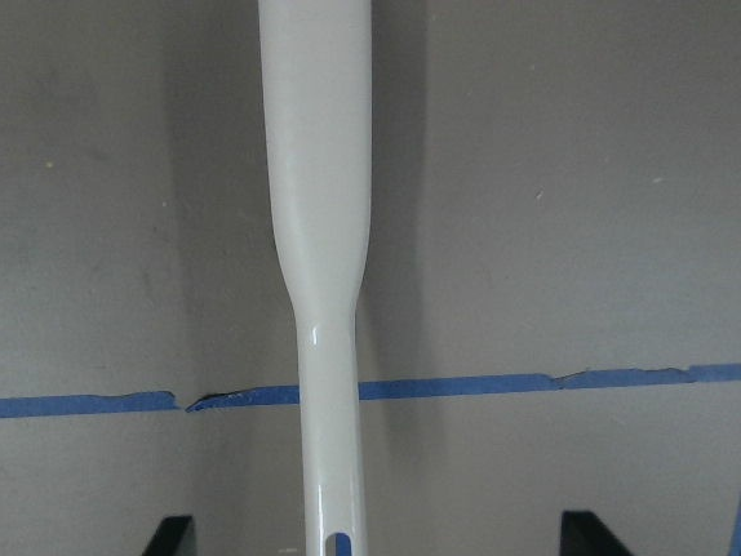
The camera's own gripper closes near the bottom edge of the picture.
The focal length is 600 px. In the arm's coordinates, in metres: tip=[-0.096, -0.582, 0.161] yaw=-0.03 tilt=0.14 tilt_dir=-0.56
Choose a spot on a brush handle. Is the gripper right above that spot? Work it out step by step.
Brush handle: pixel (315, 39)
Spot straight below the gripper: (338, 426)
Error right in the image ≈ -0.005 m
Error up in the image ≈ 0.146 m
Image right, in the arm's axes = (cos(yaw), sin(yaw)) = (cos(-0.03), sin(-0.03)) = (1.000, -0.030)
Image up, in the arm's axes = (-sin(yaw), cos(yaw)) = (0.030, 1.000)
Move = error right × image right + error up × image up = -0.005 × (1.000, -0.030) + 0.146 × (0.030, 1.000) = (-0.001, 0.146) m
New position = tip + move = (-0.096, -0.582) + (-0.001, 0.146) = (-0.097, -0.436) m
Length of the move = √((-0.001)² + 0.146²) = 0.146 m
Lined up (within 0.02 m)? 0.146 ≥ 0.02, so no
